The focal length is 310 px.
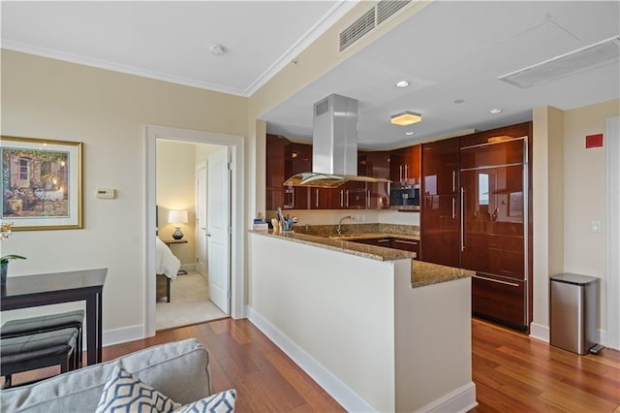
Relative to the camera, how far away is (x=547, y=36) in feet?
6.20

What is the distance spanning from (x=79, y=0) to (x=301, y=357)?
3.13m

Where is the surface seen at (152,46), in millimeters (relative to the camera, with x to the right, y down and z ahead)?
(-1361, -1386, 2719)

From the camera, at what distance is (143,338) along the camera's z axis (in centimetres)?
326

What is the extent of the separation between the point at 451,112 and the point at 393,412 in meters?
2.98

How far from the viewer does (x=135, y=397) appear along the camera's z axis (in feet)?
2.97

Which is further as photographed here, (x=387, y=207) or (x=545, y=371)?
(x=387, y=207)

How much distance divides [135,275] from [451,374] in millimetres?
3013

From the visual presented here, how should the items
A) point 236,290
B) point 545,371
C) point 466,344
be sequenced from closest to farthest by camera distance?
point 466,344 → point 545,371 → point 236,290

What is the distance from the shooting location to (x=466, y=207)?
3959mm

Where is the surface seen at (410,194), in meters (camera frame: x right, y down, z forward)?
(1.58, -0.19, 4.96)

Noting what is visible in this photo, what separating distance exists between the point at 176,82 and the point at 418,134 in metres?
3.26

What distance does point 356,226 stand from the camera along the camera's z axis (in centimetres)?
575

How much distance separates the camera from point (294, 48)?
2701mm

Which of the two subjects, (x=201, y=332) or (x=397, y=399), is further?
(x=201, y=332)

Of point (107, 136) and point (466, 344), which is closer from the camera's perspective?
point (466, 344)

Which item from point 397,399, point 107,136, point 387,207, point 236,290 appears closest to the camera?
point 397,399

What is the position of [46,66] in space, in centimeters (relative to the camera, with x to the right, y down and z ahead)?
(-239, -127, 286)

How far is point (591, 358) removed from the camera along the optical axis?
2.88m

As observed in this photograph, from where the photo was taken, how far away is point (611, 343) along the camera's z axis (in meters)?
3.08

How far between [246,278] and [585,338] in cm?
351

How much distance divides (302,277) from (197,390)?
5.55ft

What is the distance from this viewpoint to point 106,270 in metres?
2.65
